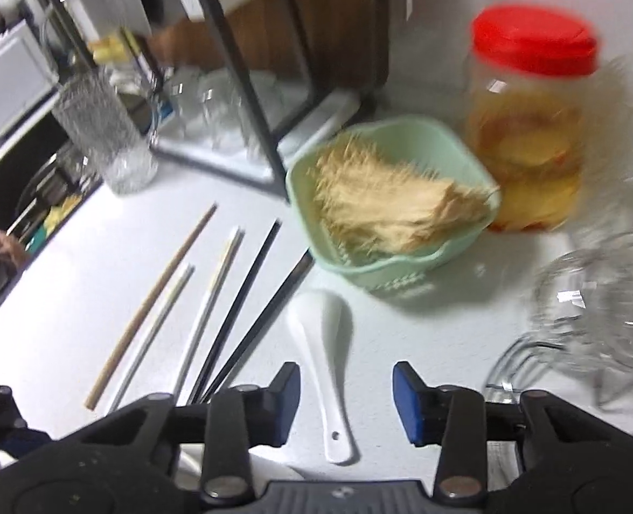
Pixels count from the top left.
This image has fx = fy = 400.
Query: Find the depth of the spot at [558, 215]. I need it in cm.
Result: Roughly 28.7 cm
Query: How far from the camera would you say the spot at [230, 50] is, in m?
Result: Roughly 0.260 m
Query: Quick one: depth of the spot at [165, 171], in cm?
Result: Roughly 48.6 cm
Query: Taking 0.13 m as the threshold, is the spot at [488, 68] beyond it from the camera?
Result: Yes
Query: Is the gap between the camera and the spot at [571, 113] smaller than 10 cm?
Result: No
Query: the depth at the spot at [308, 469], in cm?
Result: Roughly 23.7 cm
